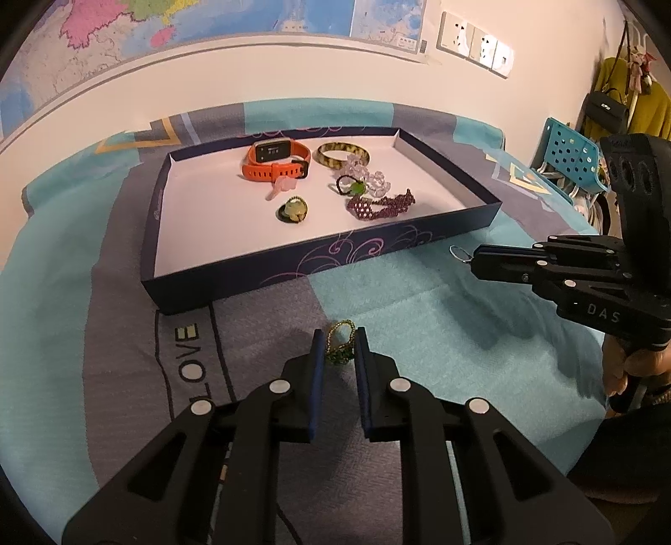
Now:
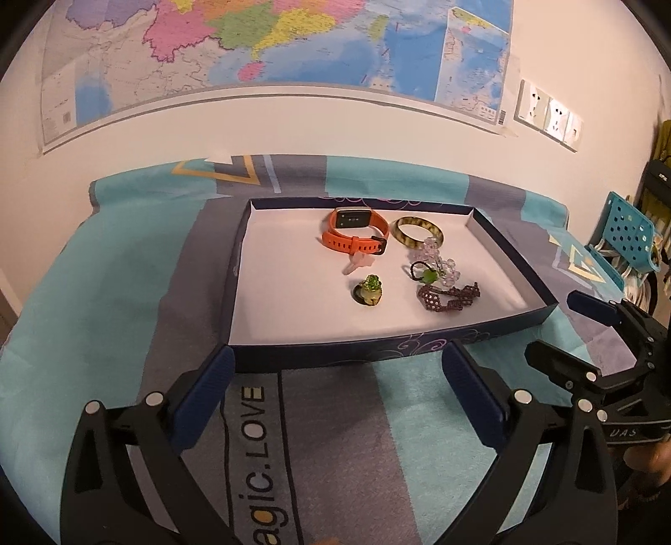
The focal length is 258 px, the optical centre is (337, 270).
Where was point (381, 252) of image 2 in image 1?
[304, 175]
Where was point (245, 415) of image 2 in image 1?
[180, 356]
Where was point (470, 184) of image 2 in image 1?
[396, 111]
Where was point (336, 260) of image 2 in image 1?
[259, 189]
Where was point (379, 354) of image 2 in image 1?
[312, 262]
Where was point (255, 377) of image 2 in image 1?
[186, 315]
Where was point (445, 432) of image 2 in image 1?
[403, 338]
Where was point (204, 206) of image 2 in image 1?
[128, 174]
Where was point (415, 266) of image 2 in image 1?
[341, 182]
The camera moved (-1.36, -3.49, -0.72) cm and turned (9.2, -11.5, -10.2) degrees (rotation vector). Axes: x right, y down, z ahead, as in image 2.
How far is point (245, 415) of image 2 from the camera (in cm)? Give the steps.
In image 1: (180, 356)
Lens distortion: too large to triangulate
Estimated depth ≈ 12.9 cm
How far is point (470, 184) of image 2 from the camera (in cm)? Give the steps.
In image 1: (396, 111)
Lens distortion: too large to triangulate
Estimated depth ≈ 40.1 cm
